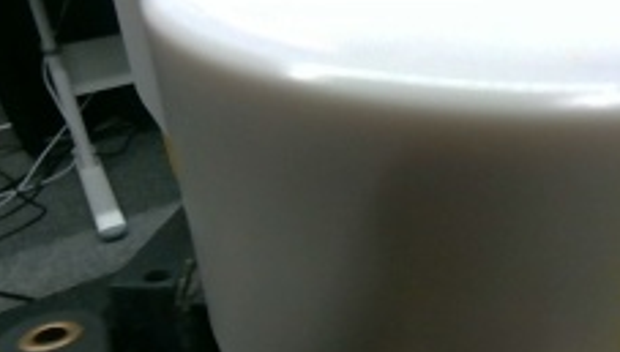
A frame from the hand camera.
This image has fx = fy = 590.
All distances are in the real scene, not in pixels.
Kindly provide the distance between the spot at (107, 113) and the spot at (359, 345).
203.1 cm.
Give me the difference in range between the spot at (107, 113) and the white-lidded jar at pixel (506, 214), the first being farther.
193.4 cm.
Depth comparison between the spot at (102, 145) and the spot at (381, 345): which is farther?
The spot at (102, 145).
whether the spot at (359, 345) is farther from the viewer than the spot at (195, 328)
(yes/no)
No.
Which is the more faraway one, the spot at (17, 290) or the spot at (1, 75)?
The spot at (1, 75).
